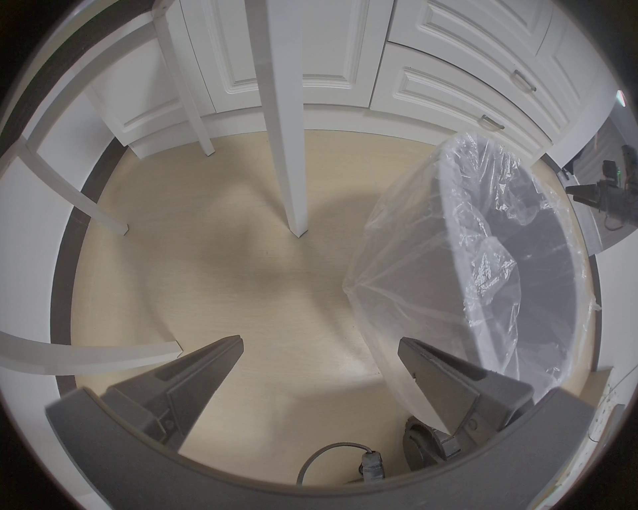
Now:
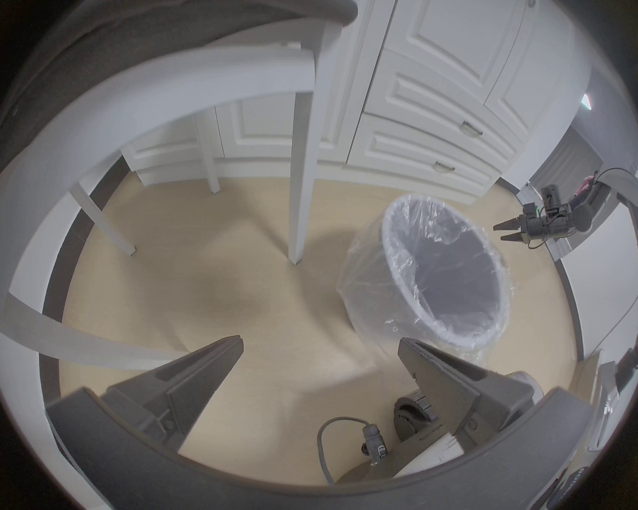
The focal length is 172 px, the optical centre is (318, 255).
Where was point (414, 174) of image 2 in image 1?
[455, 127]
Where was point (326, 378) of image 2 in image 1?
[328, 383]
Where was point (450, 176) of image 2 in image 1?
[498, 137]
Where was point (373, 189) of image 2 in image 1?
[404, 143]
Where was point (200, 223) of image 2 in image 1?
[191, 192]
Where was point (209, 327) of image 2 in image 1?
[197, 314]
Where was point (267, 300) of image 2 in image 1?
[262, 284]
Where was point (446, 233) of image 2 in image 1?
[521, 208]
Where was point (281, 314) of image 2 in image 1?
[278, 303]
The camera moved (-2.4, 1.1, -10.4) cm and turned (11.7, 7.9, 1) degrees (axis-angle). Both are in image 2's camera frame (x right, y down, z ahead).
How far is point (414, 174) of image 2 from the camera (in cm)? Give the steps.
Match in image 1: (455, 127)
Lens distortion: too large to triangulate
Depth by eye ~ 58.3 cm
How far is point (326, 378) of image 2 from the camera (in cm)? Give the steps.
Match in image 1: (328, 383)
Lens distortion: too large to triangulate
Depth by eye ~ 30.2 cm
